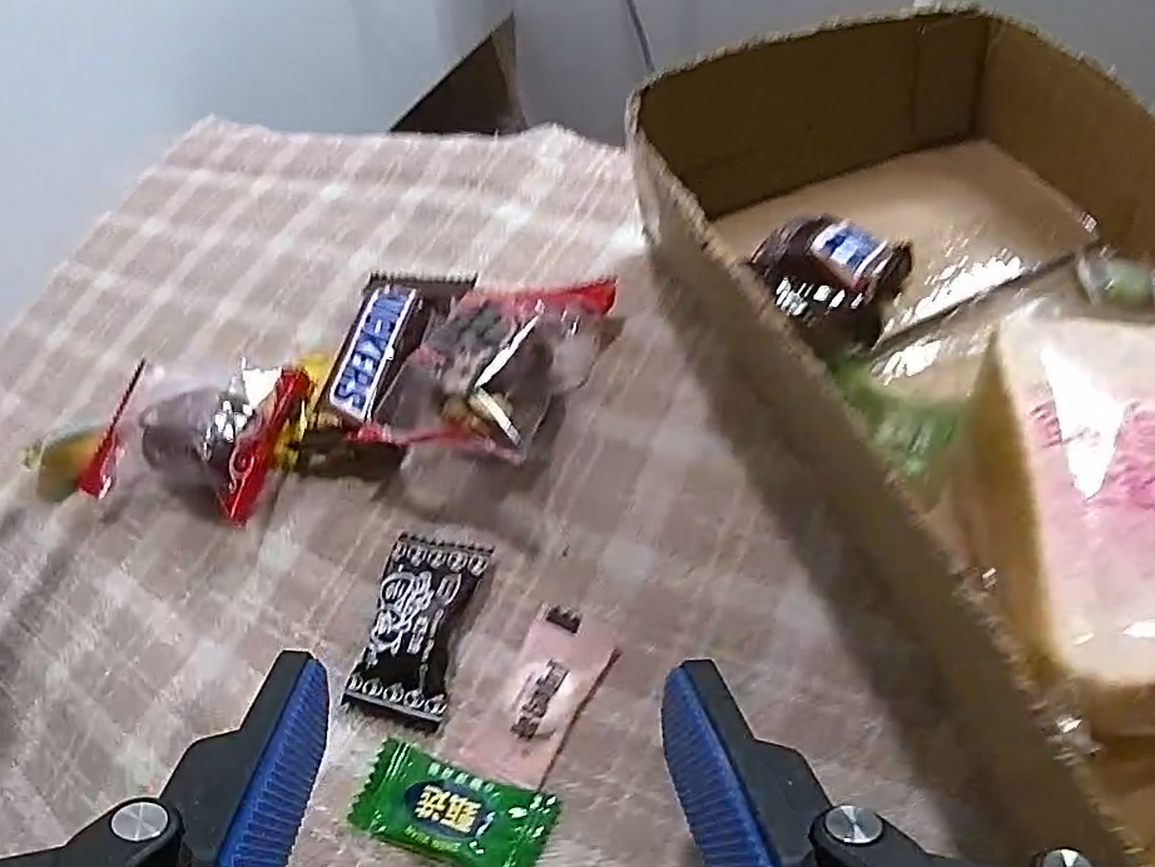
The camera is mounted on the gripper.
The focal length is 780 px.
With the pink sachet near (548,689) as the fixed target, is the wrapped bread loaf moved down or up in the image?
down
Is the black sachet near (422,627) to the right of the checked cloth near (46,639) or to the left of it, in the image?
right
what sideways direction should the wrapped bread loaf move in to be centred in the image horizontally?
left
